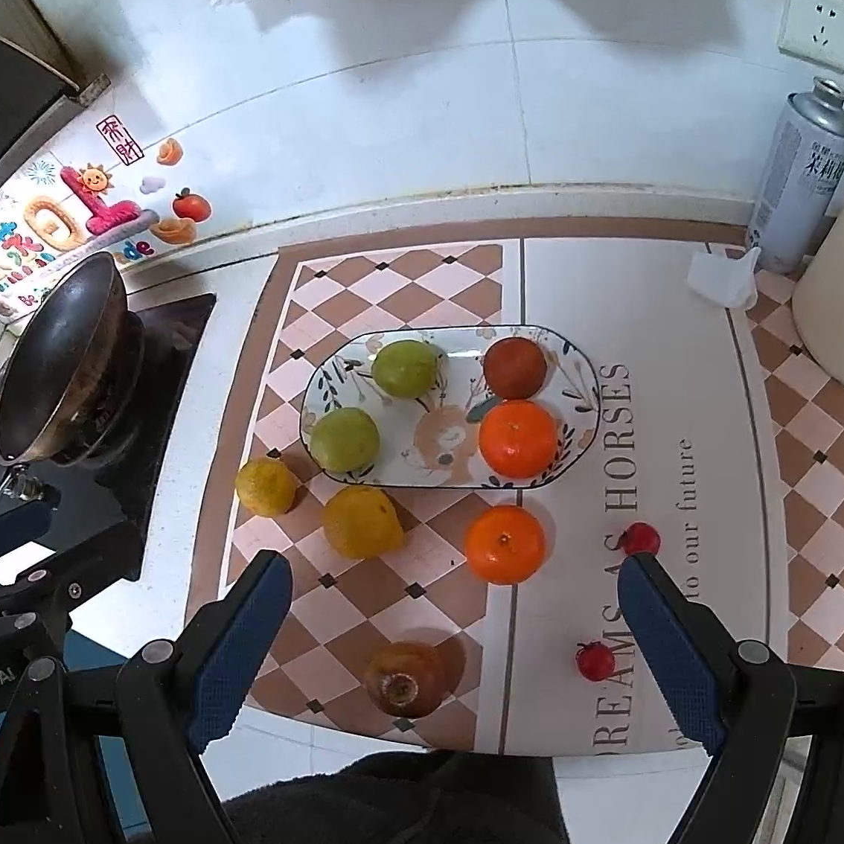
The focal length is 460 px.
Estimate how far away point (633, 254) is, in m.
0.469
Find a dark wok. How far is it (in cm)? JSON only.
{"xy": [63, 360], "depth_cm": 51.0}
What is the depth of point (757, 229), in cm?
40.8
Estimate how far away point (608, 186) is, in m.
0.463
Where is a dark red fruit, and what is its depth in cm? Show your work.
Location: (516, 368)
Endpoints: (483, 371), (548, 365)
Apparent size = sqrt((548 - 483)^2 + (371 - 365)^2) = 65 px
Actual size: about 5.6 cm
Depth = focal length * actual size / apparent size = 460 * 5.6 / 65 = 39.6 cm
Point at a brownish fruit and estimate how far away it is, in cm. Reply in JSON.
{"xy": [403, 678], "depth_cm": 30.0}
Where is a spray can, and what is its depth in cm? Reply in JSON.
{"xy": [801, 171], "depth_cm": 29.7}
